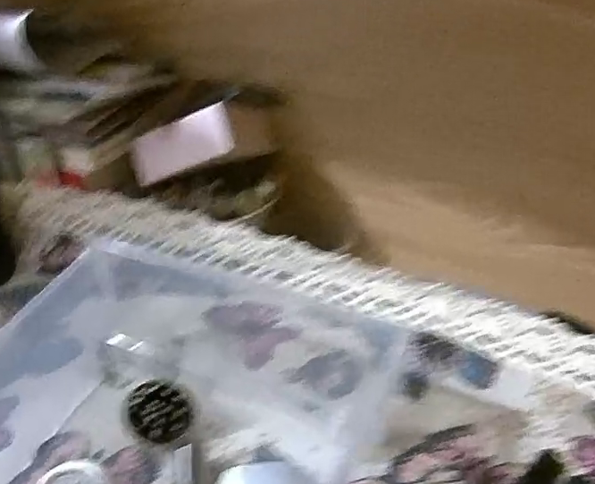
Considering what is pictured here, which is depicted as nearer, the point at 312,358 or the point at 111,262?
the point at 111,262

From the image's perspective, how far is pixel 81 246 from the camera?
14.34 inches

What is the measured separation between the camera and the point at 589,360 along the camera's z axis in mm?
288

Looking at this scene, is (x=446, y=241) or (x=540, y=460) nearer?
(x=540, y=460)

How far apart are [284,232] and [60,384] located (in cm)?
20.7

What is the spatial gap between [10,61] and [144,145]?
0.113 metres

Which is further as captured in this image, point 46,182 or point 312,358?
point 46,182

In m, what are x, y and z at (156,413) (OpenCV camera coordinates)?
(-0.065, 0.078, 0.240)

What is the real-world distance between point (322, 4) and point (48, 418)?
301 millimetres

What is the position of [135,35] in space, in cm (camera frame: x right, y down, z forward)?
(-12.4, -17.1, 40.9)

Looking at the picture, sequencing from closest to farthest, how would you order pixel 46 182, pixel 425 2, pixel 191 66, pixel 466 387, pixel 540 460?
pixel 540 460
pixel 466 387
pixel 425 2
pixel 46 182
pixel 191 66

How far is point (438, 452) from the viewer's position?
0.251 meters

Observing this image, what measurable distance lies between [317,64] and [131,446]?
270 mm

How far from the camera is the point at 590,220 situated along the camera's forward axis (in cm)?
33.4

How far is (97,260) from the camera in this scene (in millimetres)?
262

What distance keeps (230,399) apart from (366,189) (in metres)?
0.192

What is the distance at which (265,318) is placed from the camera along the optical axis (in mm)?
322

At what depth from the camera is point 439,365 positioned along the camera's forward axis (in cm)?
29.7

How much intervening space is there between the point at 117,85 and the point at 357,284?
20.0cm

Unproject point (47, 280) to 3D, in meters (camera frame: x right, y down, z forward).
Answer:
(-0.174, 0.021, 0.360)

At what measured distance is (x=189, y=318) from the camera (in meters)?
0.321

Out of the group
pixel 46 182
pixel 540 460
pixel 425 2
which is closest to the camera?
pixel 540 460

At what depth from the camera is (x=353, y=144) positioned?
0.387 meters
